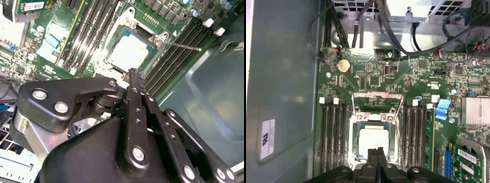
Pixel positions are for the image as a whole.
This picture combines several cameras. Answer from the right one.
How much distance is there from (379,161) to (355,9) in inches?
8.86

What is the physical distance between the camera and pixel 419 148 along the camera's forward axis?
0.231m

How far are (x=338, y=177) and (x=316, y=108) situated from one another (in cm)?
15.6

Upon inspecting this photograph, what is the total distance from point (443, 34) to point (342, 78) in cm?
18.5

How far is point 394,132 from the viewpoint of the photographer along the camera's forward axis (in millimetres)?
232

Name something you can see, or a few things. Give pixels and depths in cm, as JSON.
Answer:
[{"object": "cpu cover", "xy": [378, 94], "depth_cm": 23.6}]

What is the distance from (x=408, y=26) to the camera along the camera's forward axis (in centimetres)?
25.8

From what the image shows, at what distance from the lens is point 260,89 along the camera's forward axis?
0.370 ft

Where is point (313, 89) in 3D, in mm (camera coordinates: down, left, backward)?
(-3, 82, -229)

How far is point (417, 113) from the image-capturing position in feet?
0.760

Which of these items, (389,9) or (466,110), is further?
(466,110)

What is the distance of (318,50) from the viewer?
23.9 centimetres

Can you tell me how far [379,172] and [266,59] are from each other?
120 mm

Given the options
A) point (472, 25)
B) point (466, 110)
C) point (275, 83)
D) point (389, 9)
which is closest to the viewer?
point (275, 83)

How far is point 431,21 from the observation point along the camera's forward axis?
25.9cm

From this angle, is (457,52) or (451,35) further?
(457,52)

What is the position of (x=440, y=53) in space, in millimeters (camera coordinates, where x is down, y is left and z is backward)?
(-56, -105, -224)

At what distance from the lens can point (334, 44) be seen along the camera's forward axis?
258 millimetres
